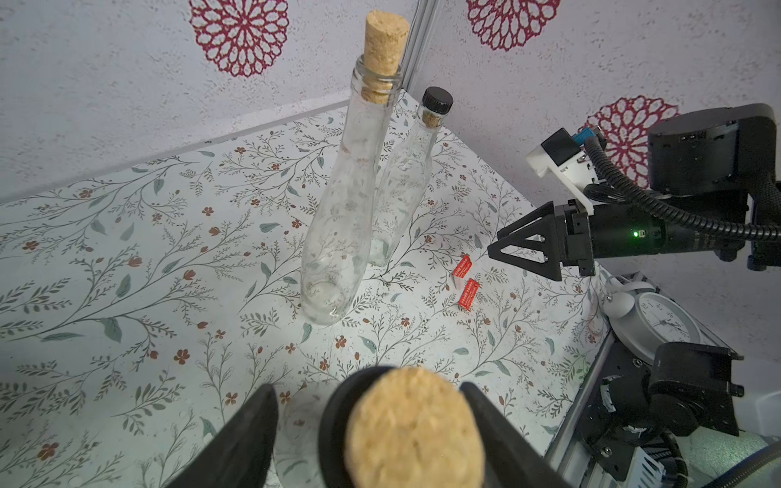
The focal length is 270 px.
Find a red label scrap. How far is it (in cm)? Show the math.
Position in the image: (470, 292)
Opposite edges: (463, 308), (474, 279)
Span in pixels = sqrt((474 - 463)**2 + (308 - 279)**2) = 31 px
Actual span ~ 5.3 cm
Depth = focal length * actual span / span in pixels = 270 * 5.3 / 31 = 46.2 cm
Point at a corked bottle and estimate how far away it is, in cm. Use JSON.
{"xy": [334, 258], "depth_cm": 25.9}
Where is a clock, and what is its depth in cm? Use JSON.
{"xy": [649, 321], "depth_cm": 47.8}
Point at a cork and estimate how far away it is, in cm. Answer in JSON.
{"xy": [386, 26], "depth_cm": 13.2}
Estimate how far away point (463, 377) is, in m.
0.39
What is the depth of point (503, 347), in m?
0.43
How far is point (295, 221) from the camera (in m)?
0.46
